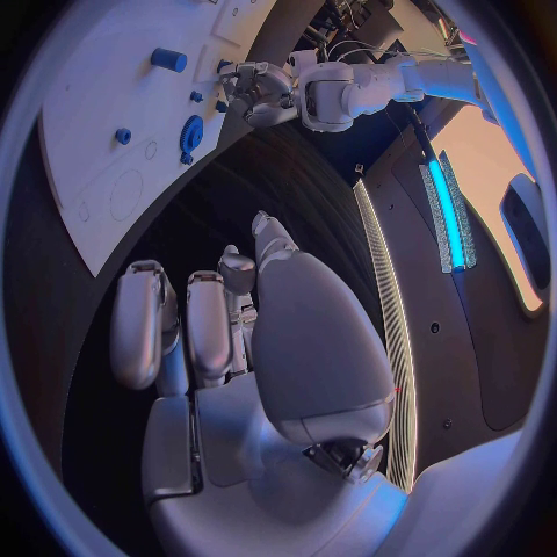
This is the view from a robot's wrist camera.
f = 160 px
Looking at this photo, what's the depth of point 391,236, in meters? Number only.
1.636

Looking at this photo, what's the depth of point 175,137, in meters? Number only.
0.195

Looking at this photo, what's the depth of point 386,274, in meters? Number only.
1.480

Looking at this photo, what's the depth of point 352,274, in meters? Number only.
1.156

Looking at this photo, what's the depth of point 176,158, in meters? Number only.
0.234

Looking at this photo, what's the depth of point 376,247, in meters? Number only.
1.765

